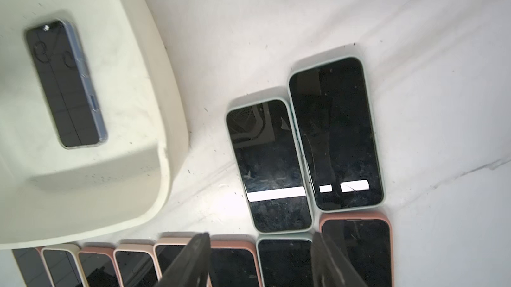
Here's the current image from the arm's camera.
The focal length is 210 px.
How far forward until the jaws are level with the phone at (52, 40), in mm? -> about 216 millimeters
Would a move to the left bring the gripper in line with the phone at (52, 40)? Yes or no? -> yes
